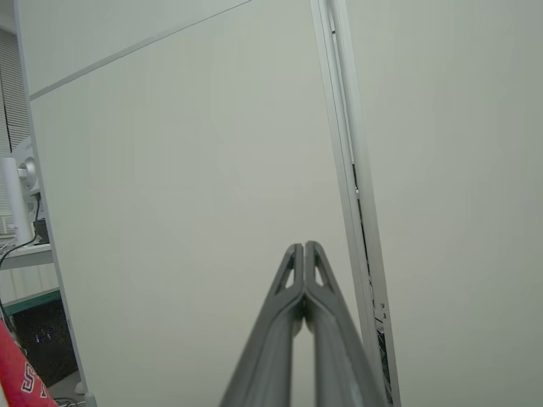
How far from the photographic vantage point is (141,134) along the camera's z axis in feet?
2.296

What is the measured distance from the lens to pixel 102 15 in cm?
70.5

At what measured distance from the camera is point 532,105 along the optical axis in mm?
406

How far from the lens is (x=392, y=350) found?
21.44 inches

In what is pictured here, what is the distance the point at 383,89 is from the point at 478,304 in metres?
0.435

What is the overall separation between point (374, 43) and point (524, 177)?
35.6 cm

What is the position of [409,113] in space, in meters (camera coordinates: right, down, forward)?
(0.254, -0.165, 0.485)

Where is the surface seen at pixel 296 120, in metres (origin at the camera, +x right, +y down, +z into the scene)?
(0.050, -0.166, 0.550)

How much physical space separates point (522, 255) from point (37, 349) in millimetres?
1707

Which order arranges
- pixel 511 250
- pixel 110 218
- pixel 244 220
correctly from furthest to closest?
pixel 110 218, pixel 244 220, pixel 511 250

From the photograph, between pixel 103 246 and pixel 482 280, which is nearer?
pixel 482 280

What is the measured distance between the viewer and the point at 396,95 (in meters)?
0.491

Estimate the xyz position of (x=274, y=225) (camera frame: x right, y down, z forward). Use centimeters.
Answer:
(0.6, 4.6, 59.4)

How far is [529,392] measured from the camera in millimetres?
443

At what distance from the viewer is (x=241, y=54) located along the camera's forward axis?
579 millimetres

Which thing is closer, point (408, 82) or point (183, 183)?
point (408, 82)

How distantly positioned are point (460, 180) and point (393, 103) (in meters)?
0.186

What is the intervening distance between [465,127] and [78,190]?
36.90 inches

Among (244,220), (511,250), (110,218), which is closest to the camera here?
(511,250)

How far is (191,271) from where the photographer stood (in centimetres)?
69.1

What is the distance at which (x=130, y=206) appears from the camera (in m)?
0.738

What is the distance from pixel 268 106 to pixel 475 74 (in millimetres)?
379
